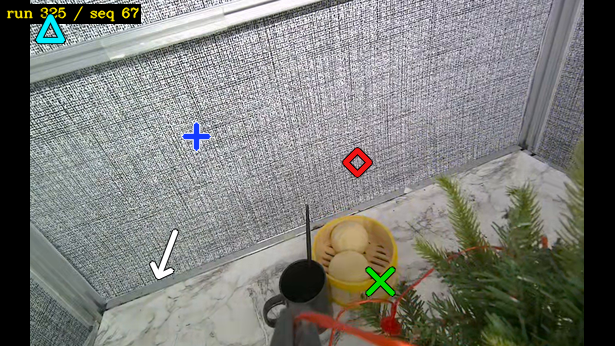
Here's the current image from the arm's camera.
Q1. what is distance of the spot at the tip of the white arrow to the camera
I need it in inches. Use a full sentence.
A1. The depth of the spot at the tip of the white arrow is 24.7 inches.

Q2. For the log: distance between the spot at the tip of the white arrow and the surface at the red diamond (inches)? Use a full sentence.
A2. In the real scene, the spot at the tip of the white arrow and the surface at the red diamond are separated by 21.1 inches, point to point.

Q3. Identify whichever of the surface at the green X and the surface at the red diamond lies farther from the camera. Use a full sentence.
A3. Of the surface at the green X and the surface at the red diamond, the more remote from the camera is the surface at the red diamond.

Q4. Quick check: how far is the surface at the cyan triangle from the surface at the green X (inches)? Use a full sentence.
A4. The distance from the surface at the cyan triangle to the surface at the green X is 25.2 inches.

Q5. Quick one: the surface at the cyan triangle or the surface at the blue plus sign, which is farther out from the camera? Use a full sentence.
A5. Given the surface at the blue plus sign and the surface at the cyan triangle, the farther one from the lens is the surface at the blue plus sign.

